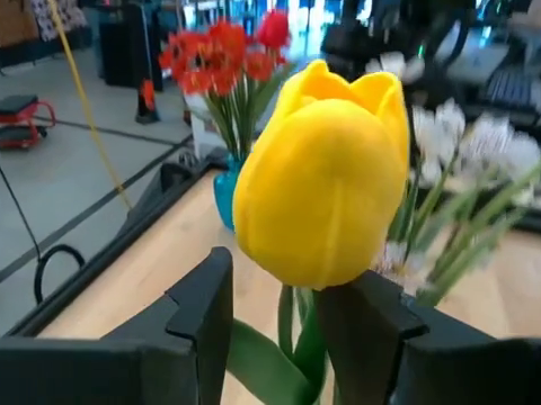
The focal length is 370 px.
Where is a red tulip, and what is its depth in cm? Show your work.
Position in the image: (272, 35)
Edge pixels: (258, 29), (287, 29)
Span in pixels = 287 - 258 = 29 px
True span ≈ 3.5 cm
Distance from the camera = focal length * true span / span in pixels = 370 * 3.5 / 29 = 44.7 cm
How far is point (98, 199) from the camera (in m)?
2.37
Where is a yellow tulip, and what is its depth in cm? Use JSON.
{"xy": [321, 179], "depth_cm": 7.2}
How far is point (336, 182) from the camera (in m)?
0.07
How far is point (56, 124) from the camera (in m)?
3.51
